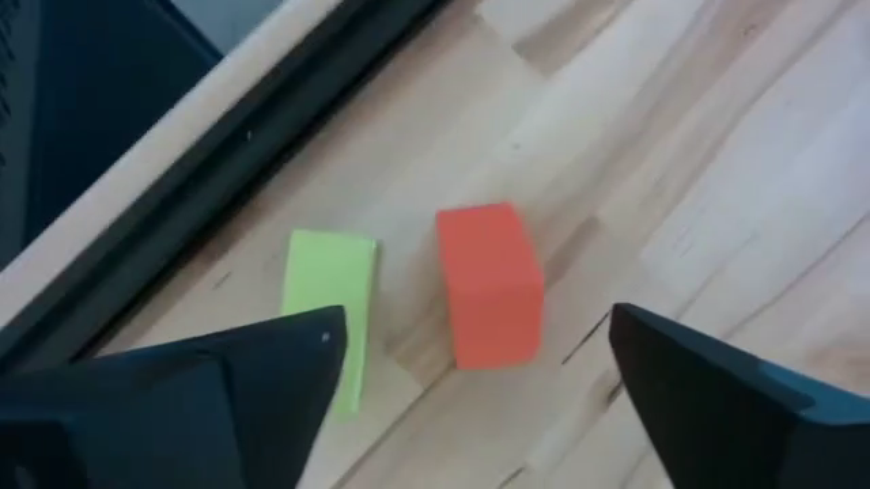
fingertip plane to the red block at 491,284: 3.2 cm.
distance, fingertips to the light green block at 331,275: 6.0 cm.
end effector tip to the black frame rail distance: 9.7 cm.
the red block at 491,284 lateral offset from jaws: Right by 0.6 cm.
